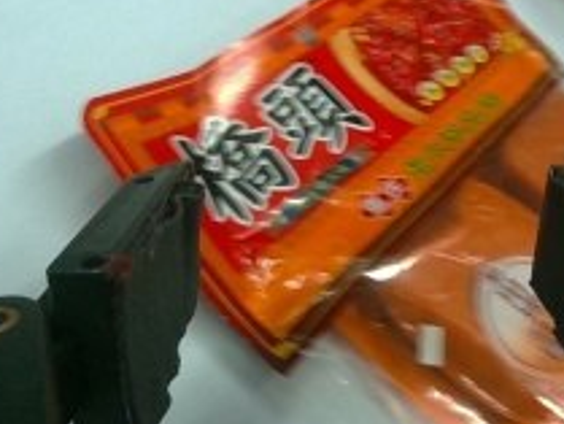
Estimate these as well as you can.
(1) Give me the depth of point 214,101. I need it in cm.
Solution: 18.1 centimeters
(2) For this image, determine the depth of point 79,155. I need it in cm.
Solution: 17.8 centimeters
(3) How far away from the viewer does point 457,20 sit (cm)?
Solution: 22.6 centimeters
(4) whats closer to the camera point 460,14 or point 376,252
Solution: point 376,252
(5) Report the depth value at point 271,290. I need it in cm.
Solution: 15.7 centimeters
(6) Depth estimate for point 114,20, please. I need it in cm.
Solution: 20.9 centimeters
(7) distance point 460,14 and point 271,290
I need it in cm.
Solution: 14.3 centimeters
